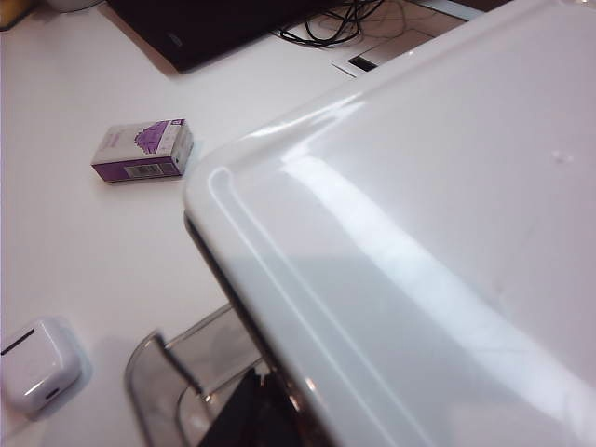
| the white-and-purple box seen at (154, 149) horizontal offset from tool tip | 12.5 cm to the left |
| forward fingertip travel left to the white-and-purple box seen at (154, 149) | 27.8 cm |
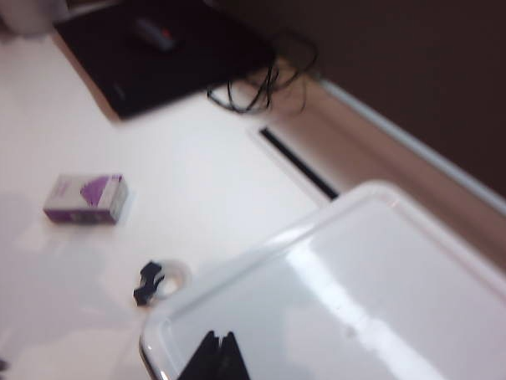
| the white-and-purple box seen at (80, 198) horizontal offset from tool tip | 18.9 cm to the left |
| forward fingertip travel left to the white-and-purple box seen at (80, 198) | 28.9 cm |
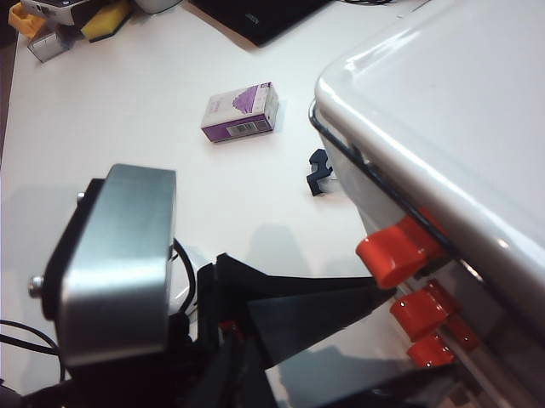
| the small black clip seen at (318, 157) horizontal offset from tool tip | 3.9 cm to the right |
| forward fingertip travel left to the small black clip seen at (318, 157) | 23.7 cm |
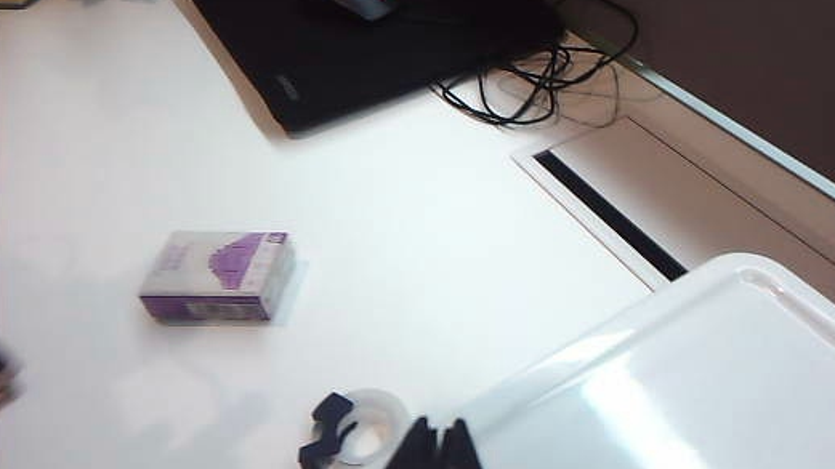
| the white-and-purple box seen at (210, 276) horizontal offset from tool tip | 17.5 cm to the left |
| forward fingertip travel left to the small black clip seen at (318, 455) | 16.4 cm |
